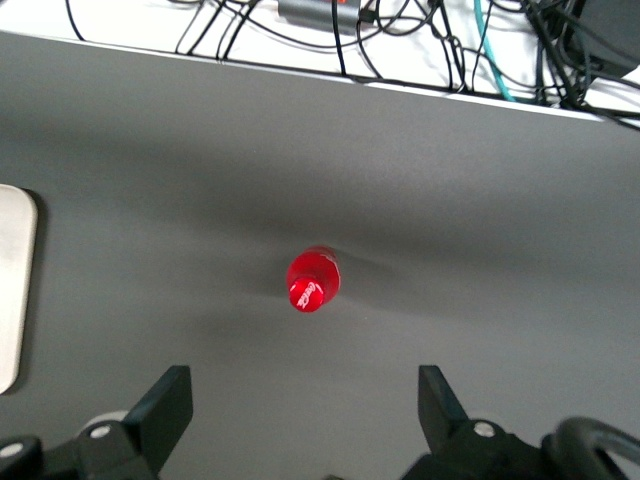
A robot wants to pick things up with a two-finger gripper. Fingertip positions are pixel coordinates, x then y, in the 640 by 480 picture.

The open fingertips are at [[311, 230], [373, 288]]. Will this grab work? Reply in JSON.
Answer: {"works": false, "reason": "misses"}

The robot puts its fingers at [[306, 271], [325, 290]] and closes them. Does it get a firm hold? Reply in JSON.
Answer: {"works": false, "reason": "too_narrow"}

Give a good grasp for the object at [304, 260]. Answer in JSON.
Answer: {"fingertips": [[284, 269], [339, 291]]}

